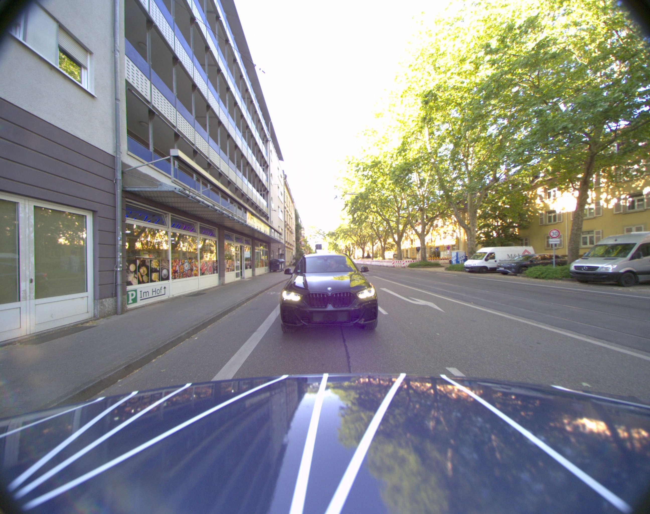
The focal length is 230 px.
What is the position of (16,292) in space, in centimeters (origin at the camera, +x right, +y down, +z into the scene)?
(-528, 56, 389)

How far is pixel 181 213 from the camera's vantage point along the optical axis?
26.9 feet

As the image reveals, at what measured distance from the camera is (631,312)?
20.2 ft

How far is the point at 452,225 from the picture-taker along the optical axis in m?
46.4

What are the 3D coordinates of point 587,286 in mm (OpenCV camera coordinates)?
(13675, 1405, 11933)

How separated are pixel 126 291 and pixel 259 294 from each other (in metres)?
4.97

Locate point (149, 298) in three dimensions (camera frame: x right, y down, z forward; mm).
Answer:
(-5384, 1193, 6961)

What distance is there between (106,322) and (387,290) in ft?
33.3

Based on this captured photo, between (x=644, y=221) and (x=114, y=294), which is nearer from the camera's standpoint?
(x=114, y=294)

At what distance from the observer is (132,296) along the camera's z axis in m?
6.31

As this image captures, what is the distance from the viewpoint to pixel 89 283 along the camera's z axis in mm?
5109

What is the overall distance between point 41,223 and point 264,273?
18.2 metres

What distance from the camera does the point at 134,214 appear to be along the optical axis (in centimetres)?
726

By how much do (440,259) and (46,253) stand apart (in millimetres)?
44566

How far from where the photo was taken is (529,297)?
8.69m

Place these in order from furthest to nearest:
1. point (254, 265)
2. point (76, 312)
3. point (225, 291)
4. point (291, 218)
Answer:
point (291, 218), point (254, 265), point (225, 291), point (76, 312)

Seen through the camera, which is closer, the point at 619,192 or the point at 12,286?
the point at 12,286

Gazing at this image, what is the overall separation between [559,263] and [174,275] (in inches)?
976

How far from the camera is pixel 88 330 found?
4.84 m

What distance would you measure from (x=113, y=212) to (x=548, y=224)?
1537 inches

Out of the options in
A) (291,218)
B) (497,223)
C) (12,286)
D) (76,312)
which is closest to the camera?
(12,286)

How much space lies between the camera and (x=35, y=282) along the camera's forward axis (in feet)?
13.7

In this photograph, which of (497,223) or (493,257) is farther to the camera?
(497,223)
